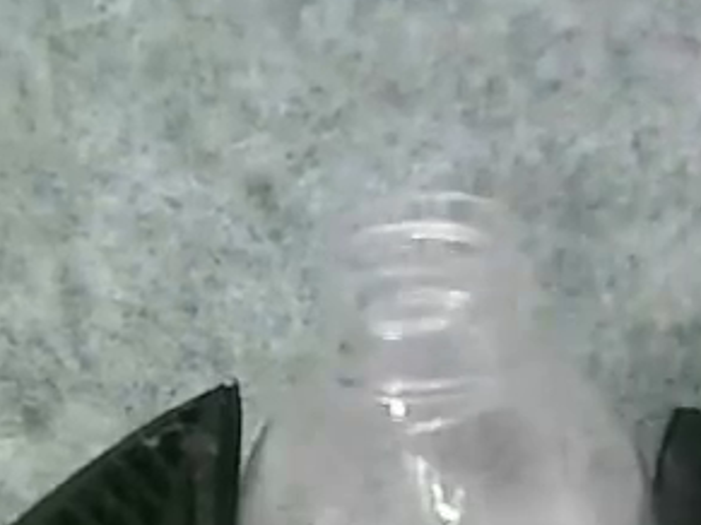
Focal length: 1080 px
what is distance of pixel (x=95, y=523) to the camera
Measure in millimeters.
~108 mm
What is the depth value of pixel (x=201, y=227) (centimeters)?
~13.1 cm
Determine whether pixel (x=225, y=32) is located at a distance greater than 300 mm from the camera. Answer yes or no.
no
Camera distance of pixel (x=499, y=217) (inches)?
~4.9 in
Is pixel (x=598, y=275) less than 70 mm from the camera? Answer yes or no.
no
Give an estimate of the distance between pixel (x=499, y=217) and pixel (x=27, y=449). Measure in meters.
~0.072 m
